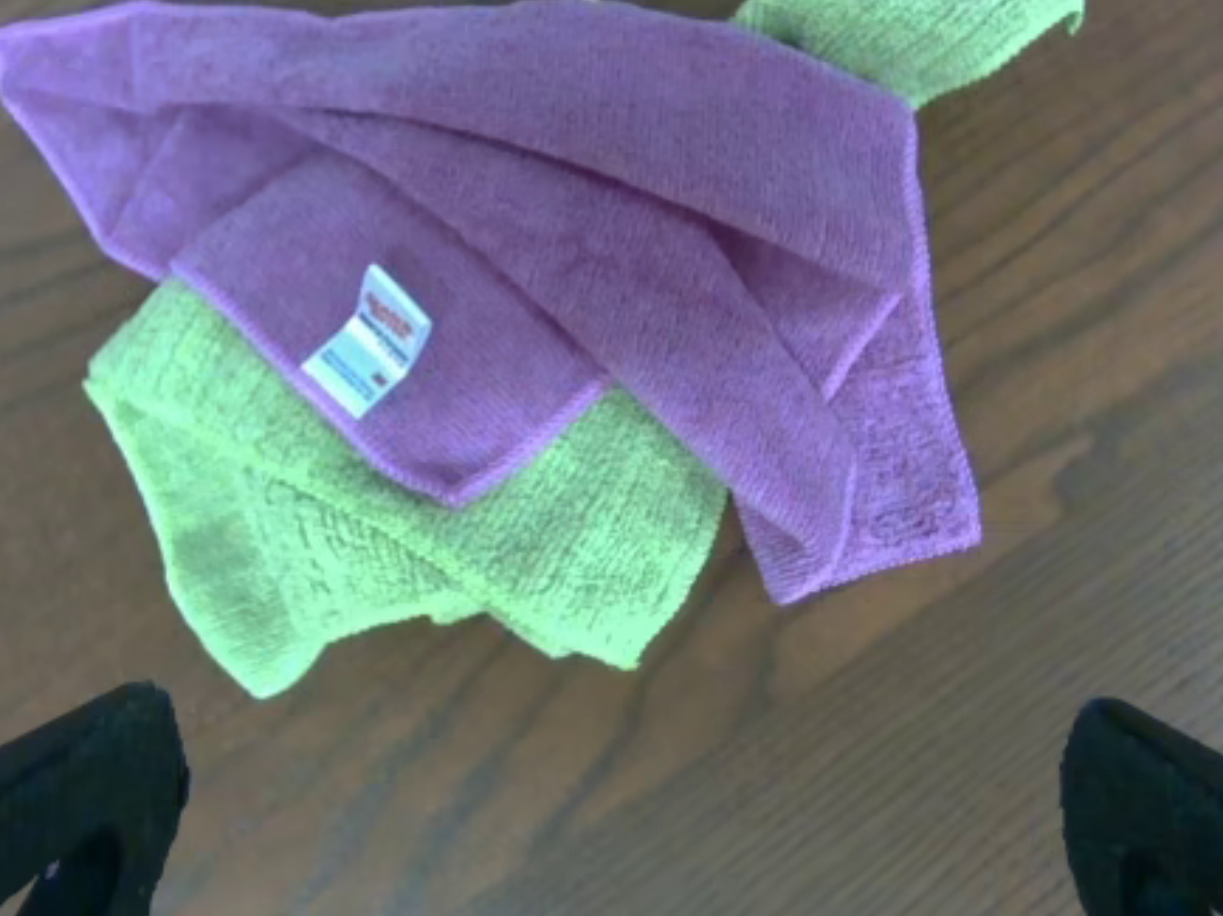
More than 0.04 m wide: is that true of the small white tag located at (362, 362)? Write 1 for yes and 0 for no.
0
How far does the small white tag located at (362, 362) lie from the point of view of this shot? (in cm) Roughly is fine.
Somewhere near 23 cm.
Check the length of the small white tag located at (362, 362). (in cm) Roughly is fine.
3 cm, roughly.
